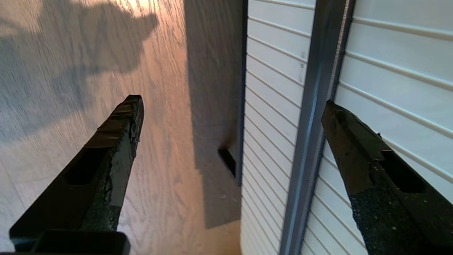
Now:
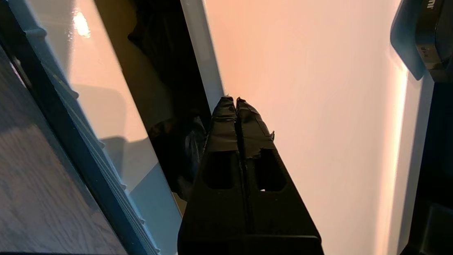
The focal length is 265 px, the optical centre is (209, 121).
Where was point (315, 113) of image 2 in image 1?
out of view
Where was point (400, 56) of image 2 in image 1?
out of view
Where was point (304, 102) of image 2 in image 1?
out of view
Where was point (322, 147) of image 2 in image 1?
out of view
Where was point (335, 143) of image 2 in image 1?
out of view
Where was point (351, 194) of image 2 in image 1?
out of view
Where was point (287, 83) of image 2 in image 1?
out of view
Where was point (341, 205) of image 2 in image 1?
out of view
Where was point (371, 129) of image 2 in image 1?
out of view
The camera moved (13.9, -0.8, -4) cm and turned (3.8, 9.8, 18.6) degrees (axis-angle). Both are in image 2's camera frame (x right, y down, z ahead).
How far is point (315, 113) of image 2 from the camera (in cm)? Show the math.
In image 1: out of view, so can't triangulate
Depth ≈ 19.3 cm
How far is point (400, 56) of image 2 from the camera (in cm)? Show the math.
In image 1: out of view, so can't triangulate
Depth ≈ 23.5 cm
